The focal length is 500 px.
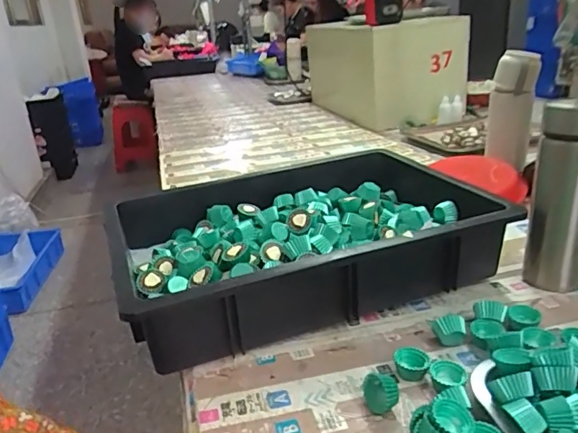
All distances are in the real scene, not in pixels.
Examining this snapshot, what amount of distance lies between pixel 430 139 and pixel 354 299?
838mm

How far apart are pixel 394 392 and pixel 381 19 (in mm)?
1198

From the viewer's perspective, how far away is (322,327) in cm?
54.0

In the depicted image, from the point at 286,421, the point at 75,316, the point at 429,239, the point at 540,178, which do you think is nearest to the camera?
the point at 286,421

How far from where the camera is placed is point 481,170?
2.679 feet

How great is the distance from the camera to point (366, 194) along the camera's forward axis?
710mm

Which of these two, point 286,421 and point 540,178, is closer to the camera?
point 286,421

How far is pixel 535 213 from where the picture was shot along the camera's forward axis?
582mm

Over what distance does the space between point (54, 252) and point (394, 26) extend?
2.078 m

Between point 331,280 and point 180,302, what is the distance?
0.149 metres

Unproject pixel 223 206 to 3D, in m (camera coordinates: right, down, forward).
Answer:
(-0.090, -0.013, 0.680)

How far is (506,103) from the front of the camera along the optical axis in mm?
892

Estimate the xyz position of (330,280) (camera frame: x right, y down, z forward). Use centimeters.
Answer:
(4.1, 6.2, 48.7)

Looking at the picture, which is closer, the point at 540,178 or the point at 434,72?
the point at 540,178

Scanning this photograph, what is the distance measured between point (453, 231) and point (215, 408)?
0.290 m

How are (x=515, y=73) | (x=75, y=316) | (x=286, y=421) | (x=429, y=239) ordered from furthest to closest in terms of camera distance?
(x=75, y=316), (x=515, y=73), (x=429, y=239), (x=286, y=421)

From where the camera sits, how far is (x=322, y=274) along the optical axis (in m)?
0.475

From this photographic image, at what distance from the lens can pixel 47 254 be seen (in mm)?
2562

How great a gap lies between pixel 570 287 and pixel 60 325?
74.34 inches

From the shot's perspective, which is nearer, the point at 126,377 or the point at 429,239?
the point at 429,239

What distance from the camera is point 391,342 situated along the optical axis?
51.2 centimetres

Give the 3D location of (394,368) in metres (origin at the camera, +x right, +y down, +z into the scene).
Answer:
(0.100, 0.144, 0.471)

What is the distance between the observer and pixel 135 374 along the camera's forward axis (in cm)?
172.1
